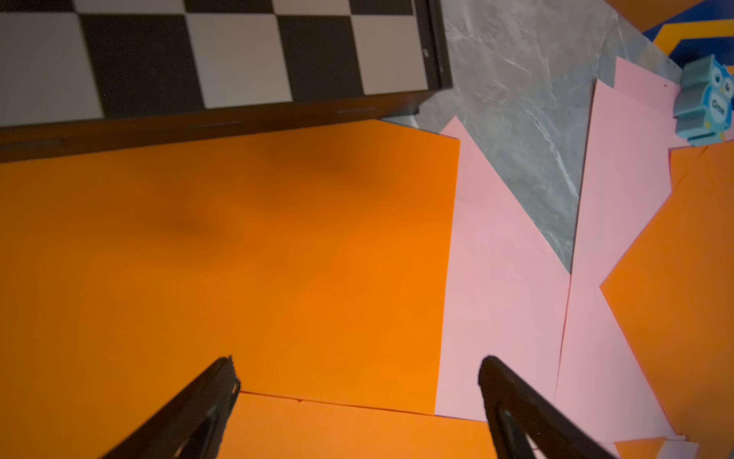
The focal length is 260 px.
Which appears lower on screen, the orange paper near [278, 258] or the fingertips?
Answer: The fingertips are lower in the picture.
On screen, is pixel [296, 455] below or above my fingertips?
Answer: Pixel [296, 455] appears below the fingertips in the frame.
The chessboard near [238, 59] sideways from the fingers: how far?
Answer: From here, 2.0 inches to the left.
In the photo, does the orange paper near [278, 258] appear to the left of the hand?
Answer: yes
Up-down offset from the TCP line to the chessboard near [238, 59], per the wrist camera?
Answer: Roughly 3.8 inches up.
